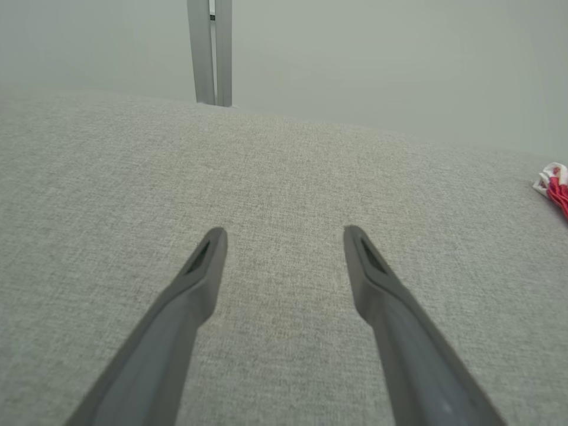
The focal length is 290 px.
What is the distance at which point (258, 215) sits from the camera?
0.176 metres

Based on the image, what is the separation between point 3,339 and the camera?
0.107 meters

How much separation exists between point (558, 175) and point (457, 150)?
0.083 meters

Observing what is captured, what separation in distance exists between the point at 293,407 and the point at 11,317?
121 mm

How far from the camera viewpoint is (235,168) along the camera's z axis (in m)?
0.210

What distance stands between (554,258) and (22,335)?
0.289m

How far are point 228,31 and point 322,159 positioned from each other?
42.0 centimetres

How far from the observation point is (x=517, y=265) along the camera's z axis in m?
0.177

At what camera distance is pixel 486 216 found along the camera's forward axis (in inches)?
8.21

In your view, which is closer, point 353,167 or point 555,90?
point 353,167

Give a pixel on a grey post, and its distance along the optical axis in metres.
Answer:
(205,52), 0.545 metres

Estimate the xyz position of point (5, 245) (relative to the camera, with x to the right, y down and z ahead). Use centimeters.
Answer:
(-14.0, 1.7, 13.7)

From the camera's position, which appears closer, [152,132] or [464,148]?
[152,132]

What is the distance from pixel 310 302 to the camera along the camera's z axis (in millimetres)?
138

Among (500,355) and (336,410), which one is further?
(500,355)

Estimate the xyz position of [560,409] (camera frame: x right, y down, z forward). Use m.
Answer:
(0.116, 0.082, 0.119)

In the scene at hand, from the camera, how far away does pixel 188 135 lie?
24.1cm

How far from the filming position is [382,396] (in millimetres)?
114
